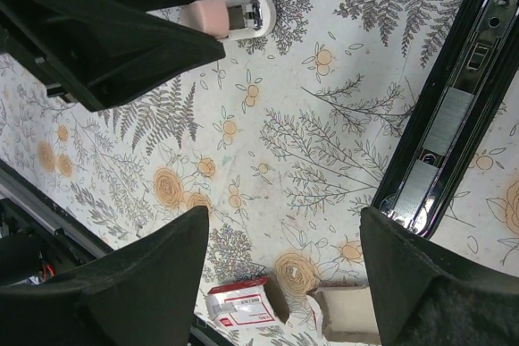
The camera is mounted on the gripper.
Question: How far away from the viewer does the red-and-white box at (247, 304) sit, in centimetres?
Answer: Depth: 28.2 cm.

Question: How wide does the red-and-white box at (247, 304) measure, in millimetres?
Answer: Best guess: 40 mm.

